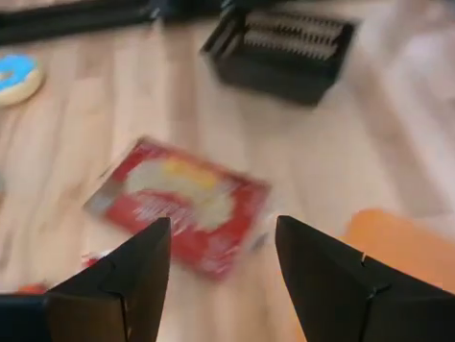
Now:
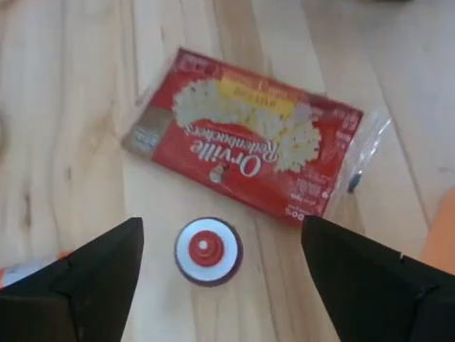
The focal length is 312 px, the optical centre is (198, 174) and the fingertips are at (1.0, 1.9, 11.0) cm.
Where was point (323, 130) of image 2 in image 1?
[236, 199]
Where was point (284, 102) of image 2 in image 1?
[210, 178]
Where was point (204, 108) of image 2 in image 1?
[150, 180]
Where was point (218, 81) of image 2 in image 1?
[164, 161]
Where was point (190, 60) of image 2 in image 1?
[146, 145]
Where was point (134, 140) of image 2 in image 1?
[93, 204]
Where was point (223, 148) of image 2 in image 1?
[158, 211]
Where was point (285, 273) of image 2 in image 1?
[199, 317]
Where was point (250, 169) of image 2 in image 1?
[176, 228]
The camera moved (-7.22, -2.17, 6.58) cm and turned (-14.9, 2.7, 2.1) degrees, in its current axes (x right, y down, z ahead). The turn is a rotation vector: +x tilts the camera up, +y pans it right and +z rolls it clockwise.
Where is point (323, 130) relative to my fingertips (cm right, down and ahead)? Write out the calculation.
Match in image 1: (236, 199)
Lens distortion: small
Corrected for the turn = (236, 199) rotated by (14.9, -2.7, -2.1) degrees = (221, 116)
Shift in x = 221 − 323 = -102 px
Pixels from centre = 221 − 198 = 23 px
Depth = (focal length × move right − pixels from centre × move ahead) / shift = (312 × (-7.22) − 23 × 6.58) / (-102) = (-2252.64 − 151.34) / (-102) = -2403.98 / (-102) = 23.6 cm
Right of the camera = (x − centre x) × depth / focal length = (323 − 198) × 23.6 / 312 = 9.5 cm
Down from the camera = (y − centre y) × depth / focal length = (130 − 174) × 23.6 / 312 = -3.3 cm
Offset = (right, down, depth) − fingertips = (9.5, -3.3, 23.6) − (1.0, 1.9, 11.0) = (8.5, -5.2, 12.6) cm
Between the fingers? no
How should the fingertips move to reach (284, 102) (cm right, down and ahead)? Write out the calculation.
Match in image 1: (210, 178)
Lens distortion: small
Corrected for the turn = (210, 178) rotated by (14.9, -2.7, -2.1) degrees = (194, 95)
Shift in x = 194 − 284 = -90 px
Pixels from centre = 194 − 198 = -4 px
Depth = (focal length × move right − pixels from centre × move ahead) / shift = (312 × (-7.22) − (-4) × 6.58) / (-90) = (-2252.64 − (-26.32)) / (-90) = -2226.32 / (-90) = 24.7 cm
Right of the camera = (x − centre x) × depth / focal length = (284 − 198) × 24.7 / 312 = 6.8 cm
Down from the camera = (y − centre y) × depth / focal length = (102 − 174) × 24.7 / 312 = -5.7 cm
Offset = (right, down, depth) − fingertips = (6.8, -5.7, 24.7) − (1.0, 1.9, 11.0) = (5.8, -7.6, 13.7) cm
Between the fingers? no
